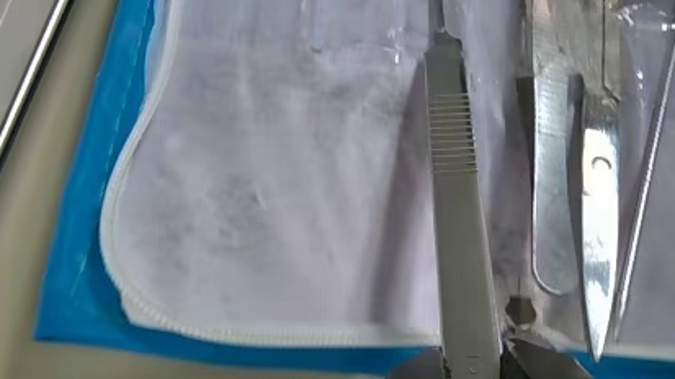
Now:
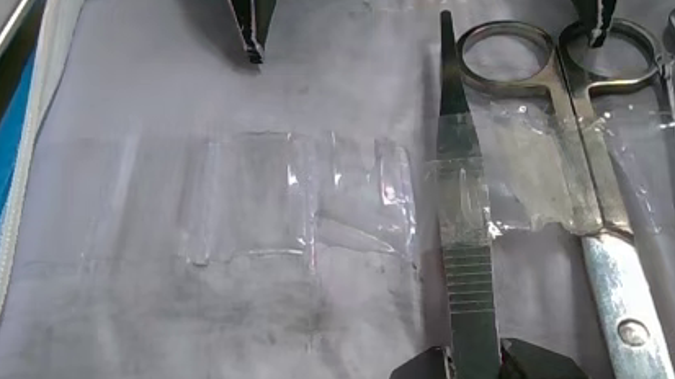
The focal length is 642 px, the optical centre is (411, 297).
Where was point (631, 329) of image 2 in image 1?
[600, 163]
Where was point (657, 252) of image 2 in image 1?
[637, 118]
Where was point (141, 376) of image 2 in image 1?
[272, 125]
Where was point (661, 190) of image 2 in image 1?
[651, 74]
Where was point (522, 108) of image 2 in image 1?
out of view
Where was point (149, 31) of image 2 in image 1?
out of view
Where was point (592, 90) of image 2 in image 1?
out of view
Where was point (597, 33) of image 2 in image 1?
out of view
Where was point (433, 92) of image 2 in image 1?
out of view
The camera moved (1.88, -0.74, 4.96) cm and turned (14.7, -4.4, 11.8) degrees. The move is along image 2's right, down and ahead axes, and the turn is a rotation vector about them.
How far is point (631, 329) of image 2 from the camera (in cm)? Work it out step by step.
Match in image 1: (600, 163)
Lens distortion: small
With the camera's turn undone = (600, 163) rotated by (-14.7, 4.4, -11.8) degrees = (634, 287)
Shift in y = 287 − 329 = -42 px
Pixels from centre = 287 − 297 = -10 px
Depth = (focal length × move down − pixels from centre × move ahead) / shift = (642 × (-0.74) − (-10) × 4.96) / (-42) = (-475.08 − (-49.6)) / (-42) = -425.48 / (-42) = 10.1 cm
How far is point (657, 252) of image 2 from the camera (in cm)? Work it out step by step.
Match in image 1: (637, 118)
Lens distortion: small
With the camera's turn undone = (637, 118) rotated by (-14.7, 4.4, -11.8) degrees = (658, 237)
Shift in y = 237 − 252 = -15 px
Pixels from centre = 237 − 297 = -60 px
Depth = (focal length × move down − pixels from centre × move ahead) / shift = (642 × (-0.74) − (-60) × 4.96) / (-15) = (-475.08 − (-297.6)) / (-15) = -177.48 / (-15) = 11.8 cm
